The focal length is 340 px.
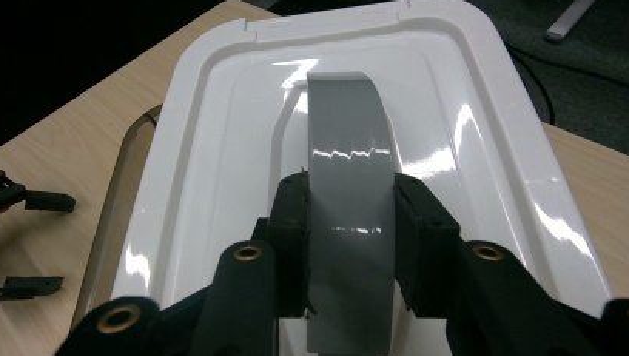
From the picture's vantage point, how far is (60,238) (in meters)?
0.343

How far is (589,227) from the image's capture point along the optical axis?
0.300 metres

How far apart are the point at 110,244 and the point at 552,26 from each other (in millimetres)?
1725

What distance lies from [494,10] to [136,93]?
1642 mm

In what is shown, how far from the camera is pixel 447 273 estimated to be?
0.072 m

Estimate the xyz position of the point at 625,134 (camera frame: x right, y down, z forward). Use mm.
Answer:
(1036, -144, 1097)

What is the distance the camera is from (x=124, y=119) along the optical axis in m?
0.431

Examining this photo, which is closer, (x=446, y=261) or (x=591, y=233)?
(x=446, y=261)

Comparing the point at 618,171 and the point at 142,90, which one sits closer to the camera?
the point at 618,171

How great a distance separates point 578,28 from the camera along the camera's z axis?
1.399 meters

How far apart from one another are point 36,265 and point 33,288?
5.0cm

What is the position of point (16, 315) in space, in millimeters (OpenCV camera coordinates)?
(-268, 123, 303)

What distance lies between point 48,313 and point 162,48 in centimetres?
38.2

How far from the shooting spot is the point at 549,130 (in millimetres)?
363

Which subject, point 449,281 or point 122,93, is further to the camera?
point 122,93

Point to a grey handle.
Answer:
[349, 201]

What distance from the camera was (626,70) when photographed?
1.248 meters

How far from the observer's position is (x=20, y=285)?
0.934 ft
